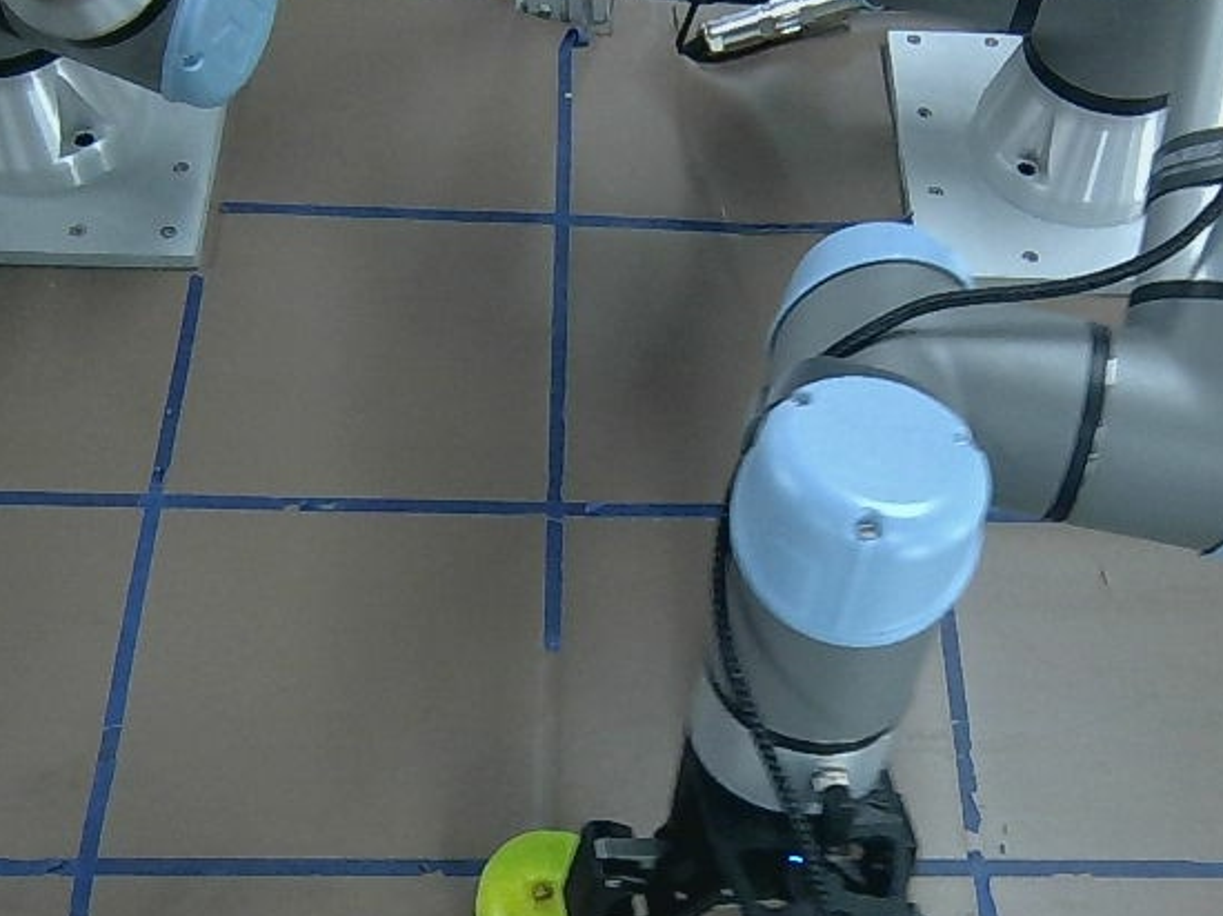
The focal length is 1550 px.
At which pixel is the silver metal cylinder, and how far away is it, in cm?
(779, 16), 117.8 cm
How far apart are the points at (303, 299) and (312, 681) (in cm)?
29.2
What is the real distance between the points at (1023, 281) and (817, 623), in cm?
66.9
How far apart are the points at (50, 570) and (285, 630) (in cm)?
15.4
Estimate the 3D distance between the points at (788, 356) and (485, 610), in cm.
42.2
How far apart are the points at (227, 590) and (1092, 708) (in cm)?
52.2
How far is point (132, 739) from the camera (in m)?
0.88
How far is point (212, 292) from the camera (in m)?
1.04
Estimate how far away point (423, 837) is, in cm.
85.8
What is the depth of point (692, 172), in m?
1.12
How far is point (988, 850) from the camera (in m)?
0.87
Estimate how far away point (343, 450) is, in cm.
98.6
